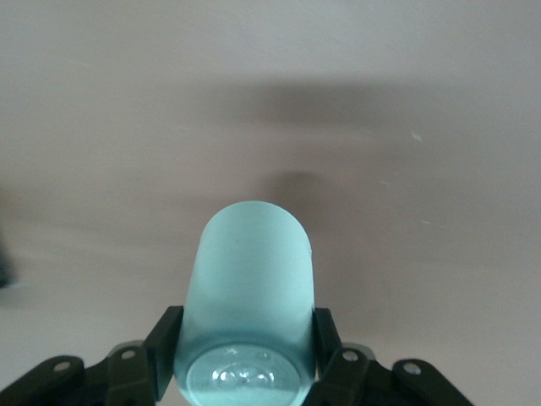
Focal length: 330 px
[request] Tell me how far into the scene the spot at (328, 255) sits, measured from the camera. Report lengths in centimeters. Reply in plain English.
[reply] In this image, the depth of the spot at (328, 255) is roughly 31.8 centimeters.
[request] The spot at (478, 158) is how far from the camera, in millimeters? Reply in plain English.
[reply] Relative to the camera, the spot at (478, 158) sits at a depth of 264 millimeters.
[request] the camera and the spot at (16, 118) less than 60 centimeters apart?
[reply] Yep.
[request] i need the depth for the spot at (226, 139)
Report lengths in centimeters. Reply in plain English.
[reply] Along the camera's viewing axis, the spot at (226, 139) is 28.1 centimeters out.
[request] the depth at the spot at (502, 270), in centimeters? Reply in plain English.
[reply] The estimated depth of the spot at (502, 270) from the camera is 30.4 centimeters.
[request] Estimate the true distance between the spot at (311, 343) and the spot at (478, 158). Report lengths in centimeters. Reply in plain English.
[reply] Measured in 3D, the distance from the spot at (311, 343) to the spot at (478, 158) is 22.2 centimeters.
